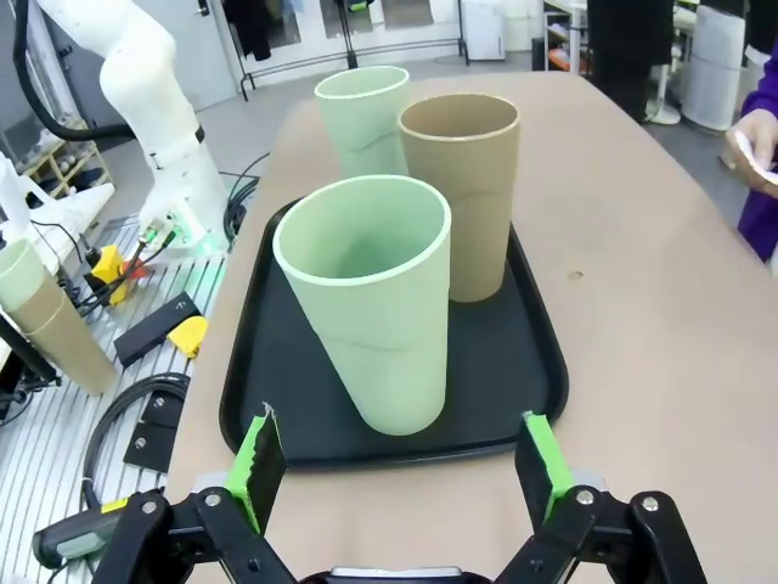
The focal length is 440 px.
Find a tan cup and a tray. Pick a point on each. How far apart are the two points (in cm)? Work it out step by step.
Tan cup: at (450, 149), depth ~ 26.2 cm
Tray: at (506, 364), depth ~ 32.5 cm
Difference in the image plane ~ 15.0 cm
Depth difference = 32.5 - 26.2 = 6.3 cm
Total distance = sqrt(difference in the image plane**2 + depth difference**2) = sqrt(15.0**2 + 6.3**2) = 16.3 cm
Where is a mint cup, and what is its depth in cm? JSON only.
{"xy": [362, 248], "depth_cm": 26.3}
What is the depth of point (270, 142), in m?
2.725
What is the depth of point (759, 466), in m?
0.227
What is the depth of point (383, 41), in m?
3.499
